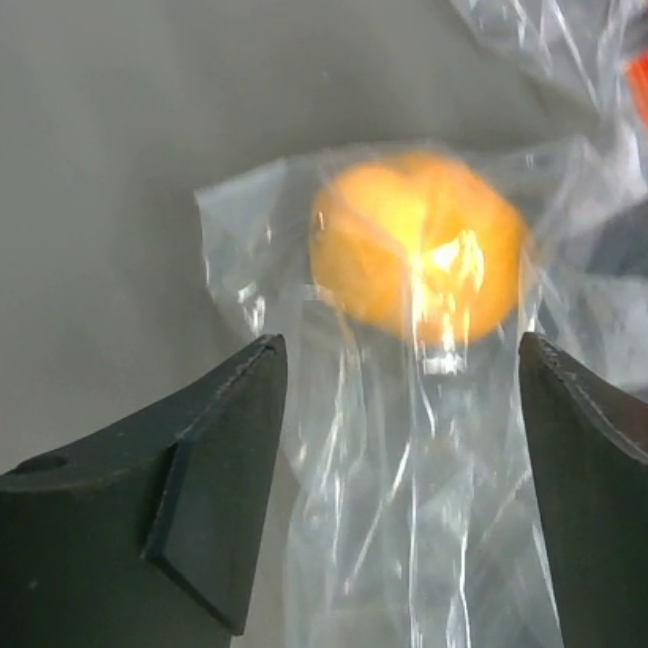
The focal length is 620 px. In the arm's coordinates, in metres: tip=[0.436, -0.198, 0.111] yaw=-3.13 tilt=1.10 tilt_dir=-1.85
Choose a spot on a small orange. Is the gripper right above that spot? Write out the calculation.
Small orange: at (418, 244)
Spot straight below the gripper: (282, 356)
Offset right in the image ≈ 0.028 m
Offset up in the image ≈ 0.036 m
Image right, in the arm's axes = (cos(yaw), sin(yaw)) = (cos(-3.13), sin(-3.13)) = (-1.000, -0.012)
Image up, in the arm's axes = (-sin(yaw), cos(yaw)) = (0.012, -1.000)
Move = offset right · image right + offset up · image up = 0.028 · (-1.000, -0.012) + 0.036 · (0.012, -1.000) = (-0.028, -0.036) m
Target = tip + move = (0.436, -0.198) + (-0.028, -0.036) = (0.408, -0.234) m
Length of the move = √((-0.028)² + (-0.036)²) = 0.046 m
Lined up (within 0.02 m)? 0.046 ≥ 0.02, so no
